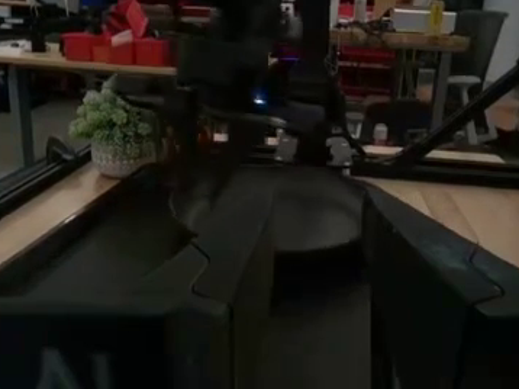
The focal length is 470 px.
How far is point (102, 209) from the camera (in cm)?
62.4
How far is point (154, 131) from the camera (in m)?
0.698
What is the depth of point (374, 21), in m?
2.488
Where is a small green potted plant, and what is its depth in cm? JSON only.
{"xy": [113, 125], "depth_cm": 67.8}
